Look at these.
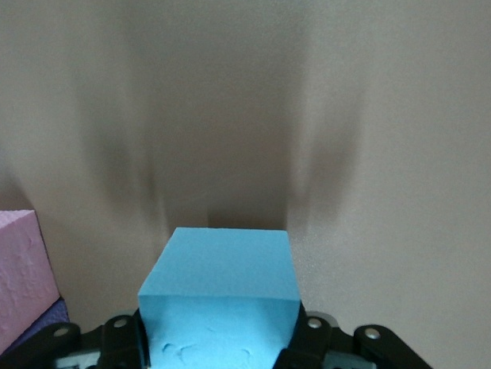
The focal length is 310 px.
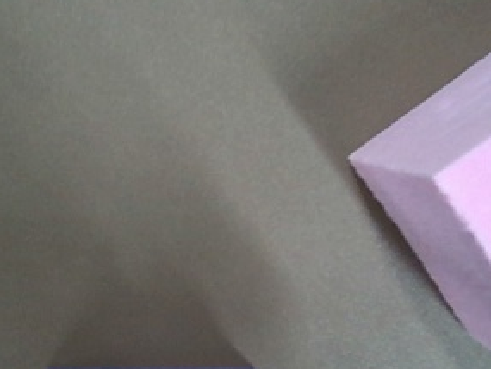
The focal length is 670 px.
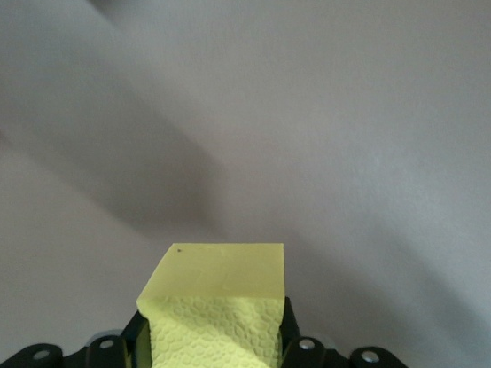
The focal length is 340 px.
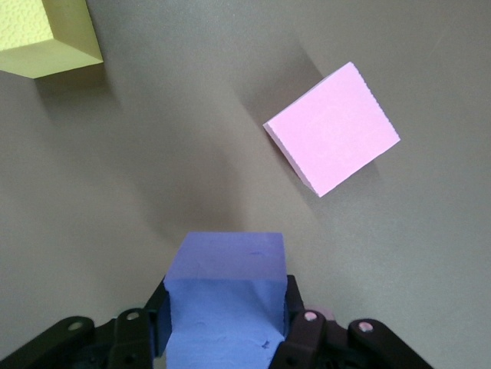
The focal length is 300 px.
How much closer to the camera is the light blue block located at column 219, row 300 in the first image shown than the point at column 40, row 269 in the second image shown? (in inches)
2.4
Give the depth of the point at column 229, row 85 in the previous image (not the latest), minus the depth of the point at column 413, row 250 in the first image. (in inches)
2.9
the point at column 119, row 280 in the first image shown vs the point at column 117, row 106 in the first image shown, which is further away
point at column 119, row 280 in the first image shown
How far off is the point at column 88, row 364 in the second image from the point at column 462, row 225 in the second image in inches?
4.2
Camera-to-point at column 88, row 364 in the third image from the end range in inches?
7.0
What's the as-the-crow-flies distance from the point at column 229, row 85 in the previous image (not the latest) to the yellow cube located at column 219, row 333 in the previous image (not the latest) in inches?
6.6
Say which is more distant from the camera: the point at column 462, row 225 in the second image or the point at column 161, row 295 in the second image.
point at column 161, row 295 in the second image
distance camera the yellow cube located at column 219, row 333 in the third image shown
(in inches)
5.4
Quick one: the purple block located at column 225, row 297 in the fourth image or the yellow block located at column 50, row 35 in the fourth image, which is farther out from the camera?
yellow block
